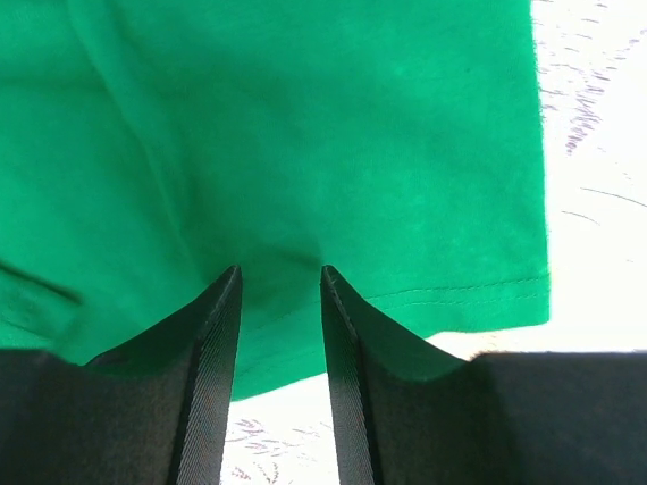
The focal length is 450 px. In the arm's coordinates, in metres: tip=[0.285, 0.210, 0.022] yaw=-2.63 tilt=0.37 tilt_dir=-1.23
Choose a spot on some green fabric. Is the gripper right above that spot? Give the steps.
Green fabric: at (153, 115)
Going straight down, the gripper lands at: (278, 259)
Offset right in the image ≈ -0.036 m
Offset up in the image ≈ 0.052 m
Image right, in the arm's axes = (cos(yaw), sin(yaw)) = (cos(-2.63), sin(-2.63)) = (-0.872, -0.490)
Image up, in the arm's axes = (-sin(yaw), cos(yaw)) = (0.490, -0.872)
Move = offset right * image right + offset up * image up = -0.036 * (-0.872, -0.490) + 0.052 * (0.490, -0.872) = (0.057, -0.028) m
New position = tip + move = (0.285, 0.210) + (0.057, -0.028) = (0.342, 0.182) m
Length of the move = sqrt(0.057^2 + (-0.028)^2) = 0.064 m
Lined up (within 0.02 m)? 0.064 >= 0.02, so no
